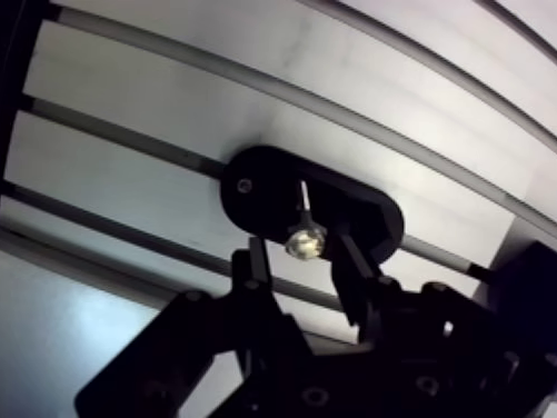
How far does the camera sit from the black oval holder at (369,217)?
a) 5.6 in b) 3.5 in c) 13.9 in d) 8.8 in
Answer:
d
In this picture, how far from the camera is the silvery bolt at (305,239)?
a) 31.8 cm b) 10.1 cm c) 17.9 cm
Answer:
c
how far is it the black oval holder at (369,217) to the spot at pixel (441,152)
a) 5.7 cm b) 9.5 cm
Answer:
a
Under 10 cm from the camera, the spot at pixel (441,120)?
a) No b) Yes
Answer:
a
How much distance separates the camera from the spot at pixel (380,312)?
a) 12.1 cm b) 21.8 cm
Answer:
a
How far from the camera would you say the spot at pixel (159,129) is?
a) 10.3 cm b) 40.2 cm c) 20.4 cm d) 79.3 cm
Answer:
c
